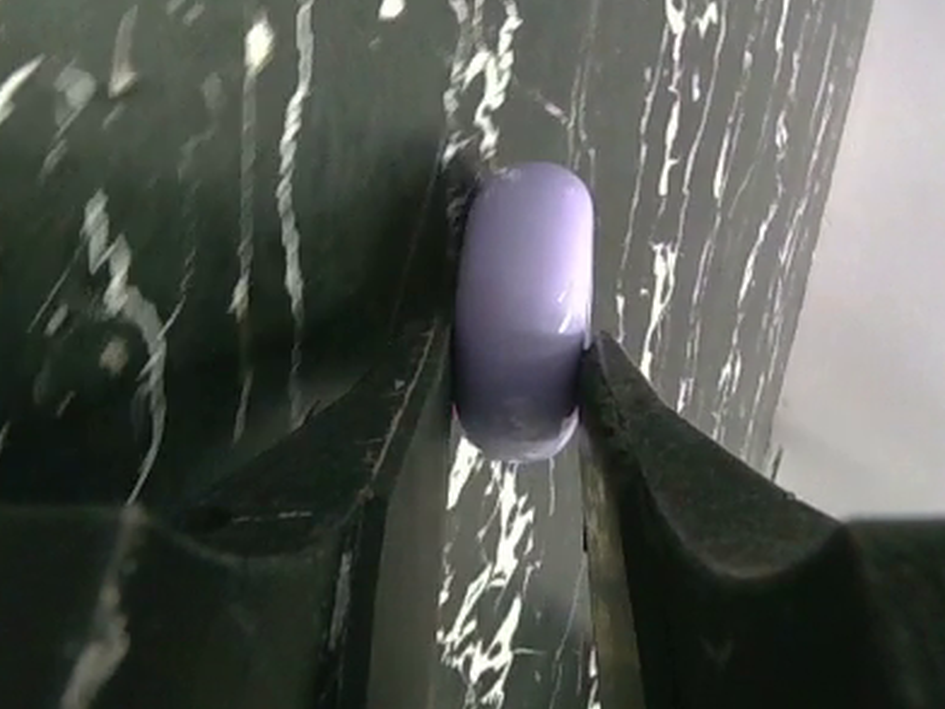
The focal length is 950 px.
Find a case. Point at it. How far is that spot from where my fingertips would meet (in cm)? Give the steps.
Where the fingertips would meet: pixel (513, 343), depth ≈ 14.9 cm
Case: pixel (521, 309), depth ≈ 13.5 cm
Forward = object depth − fingertip depth = 13.5 − 14.9 = -1.4 cm
Right of the fingertips ≈ 0.1 cm
Down from the fingertips ≈ -0.7 cm
Distance = √(forward² + right² + down²) = √((-1.4)² + 0.1² + (-0.7)²) = 1.6 cm
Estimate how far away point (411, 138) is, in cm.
14.3
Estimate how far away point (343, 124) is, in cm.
12.6
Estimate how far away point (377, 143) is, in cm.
13.5
